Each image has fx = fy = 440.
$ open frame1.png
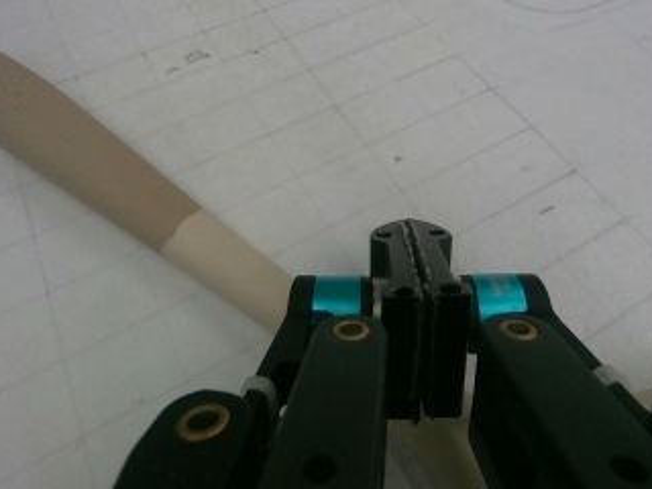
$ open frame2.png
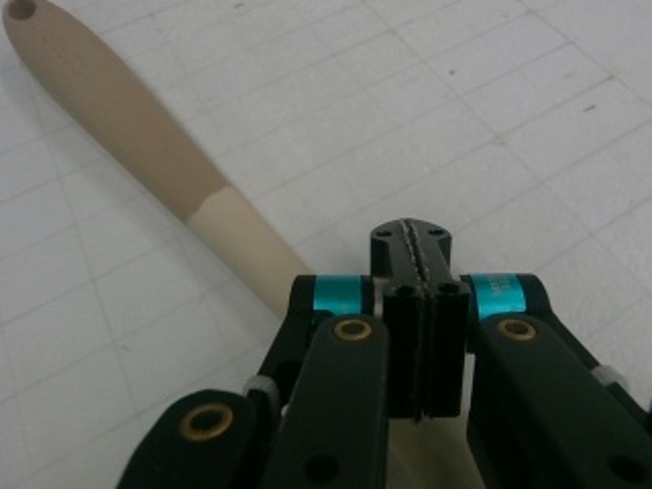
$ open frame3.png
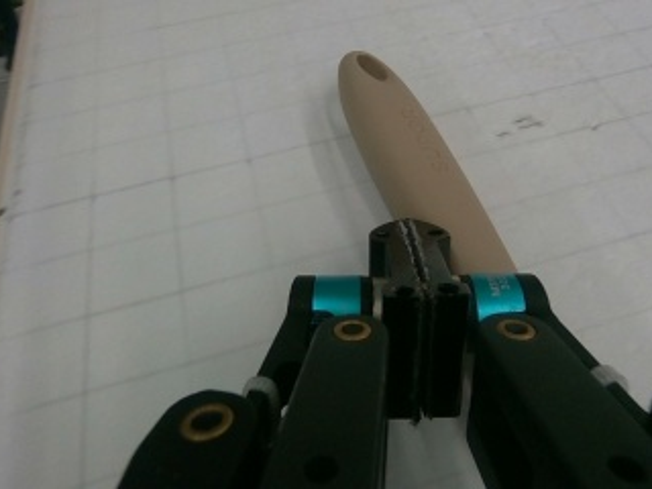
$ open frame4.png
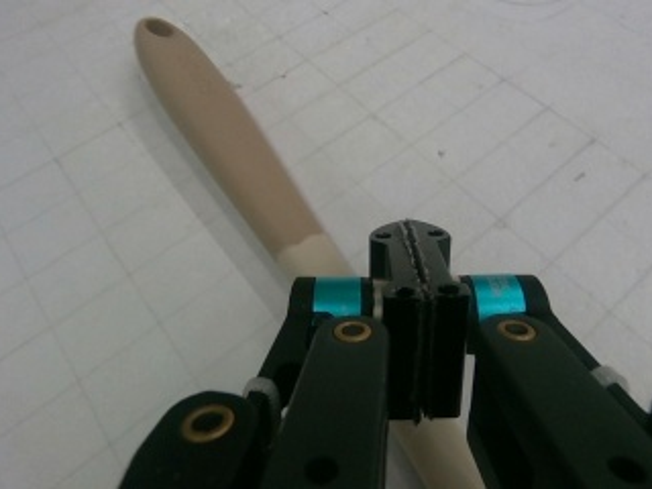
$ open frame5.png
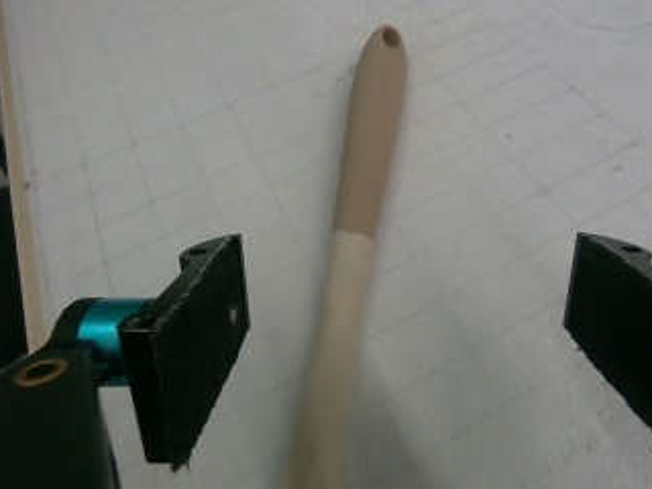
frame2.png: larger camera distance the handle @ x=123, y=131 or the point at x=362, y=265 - The handle @ x=123, y=131.
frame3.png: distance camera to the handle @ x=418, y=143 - 10.8 centimetres.
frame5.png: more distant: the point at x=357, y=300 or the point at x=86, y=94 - The point at x=86, y=94.
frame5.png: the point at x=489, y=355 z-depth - 13.9 centimetres.
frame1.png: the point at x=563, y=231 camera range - 11.2 centimetres.
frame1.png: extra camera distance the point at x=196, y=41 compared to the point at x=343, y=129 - 2.6 centimetres.
